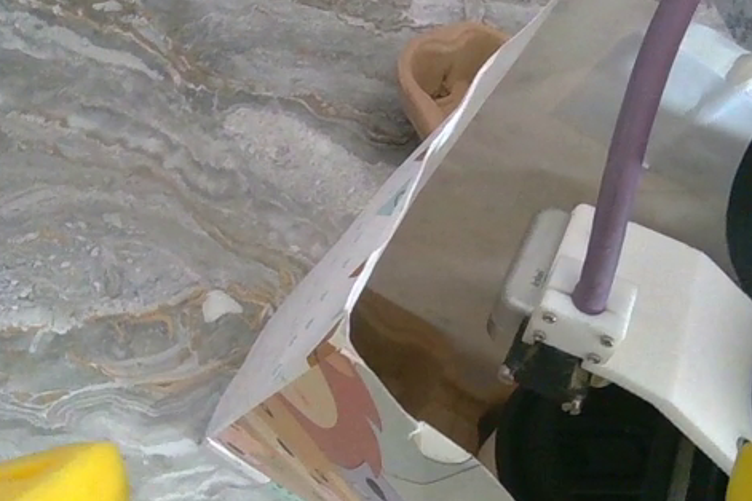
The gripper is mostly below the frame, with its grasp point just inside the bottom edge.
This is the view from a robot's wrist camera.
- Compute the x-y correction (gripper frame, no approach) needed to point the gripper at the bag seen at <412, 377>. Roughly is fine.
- 1 cm left, 15 cm down
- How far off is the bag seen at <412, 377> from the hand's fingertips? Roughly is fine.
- 27 cm
